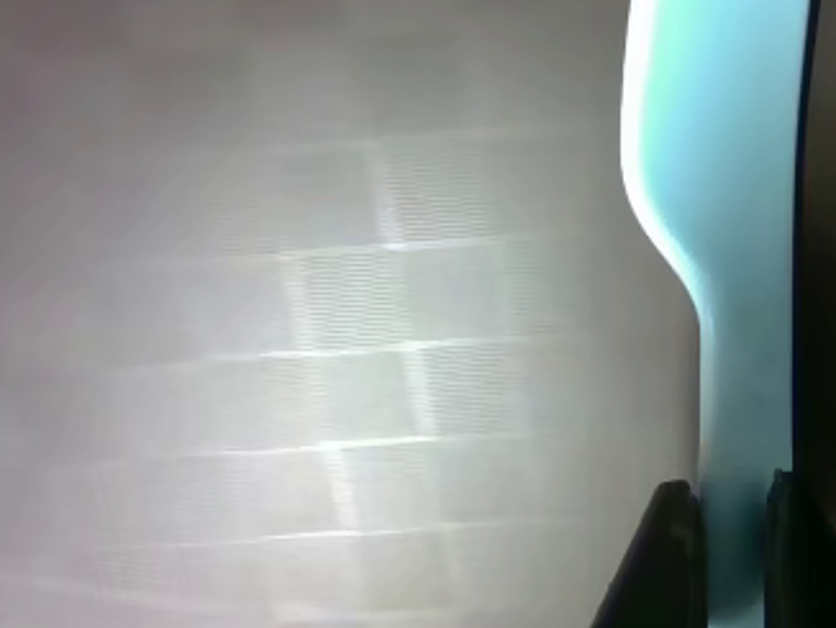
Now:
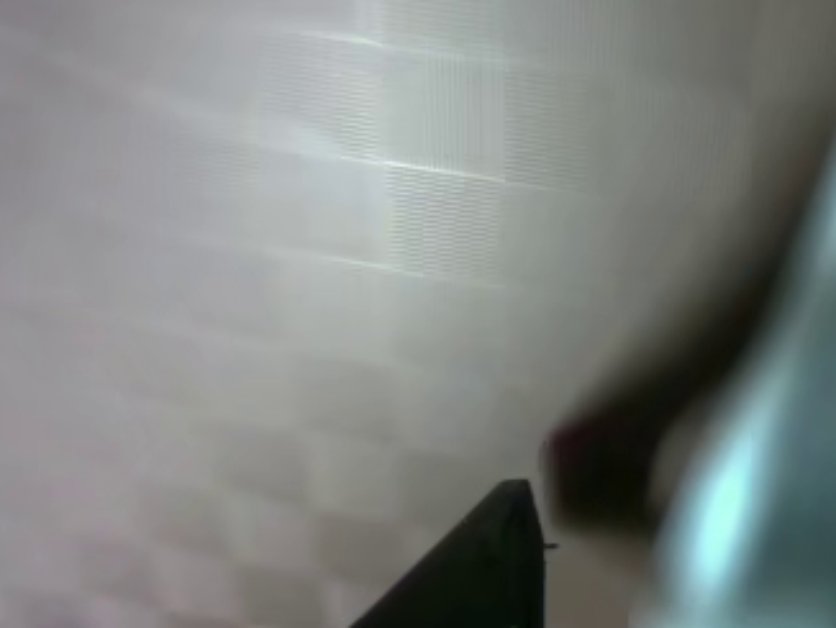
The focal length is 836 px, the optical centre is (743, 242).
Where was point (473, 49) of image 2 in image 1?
[423, 517]
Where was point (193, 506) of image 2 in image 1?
out of view
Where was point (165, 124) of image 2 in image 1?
[190, 616]
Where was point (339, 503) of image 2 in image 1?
out of view
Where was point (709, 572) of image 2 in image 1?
out of view
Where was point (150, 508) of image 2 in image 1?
out of view
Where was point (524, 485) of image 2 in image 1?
on the gripper
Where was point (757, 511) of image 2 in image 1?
out of view
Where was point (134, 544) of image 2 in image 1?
out of view
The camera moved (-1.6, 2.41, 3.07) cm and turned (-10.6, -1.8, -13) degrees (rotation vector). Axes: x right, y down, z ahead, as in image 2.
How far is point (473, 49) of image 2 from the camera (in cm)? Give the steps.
Match in image 1: (423, 517)
Lens distortion: small
Without the rotation = (423, 517) rotated by (10.6, 1.8, 13) degrees = (429, 281)
Shift in y = 281 - 49 = 232 px
Pixels from centre = 281 - 242 = 39 px
Depth = (focal length * move down - pixels from centre * move ahead) / shift = (836 * 2.41 - 39 * 3.07) / 232 = (2014.76 - 119.73) / 232 = 1895.03 / 232 = 8.2 cm
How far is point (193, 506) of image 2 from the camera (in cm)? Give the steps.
Match in image 1: out of view, so can't triangulate
Depth ≈ 11.0 cm
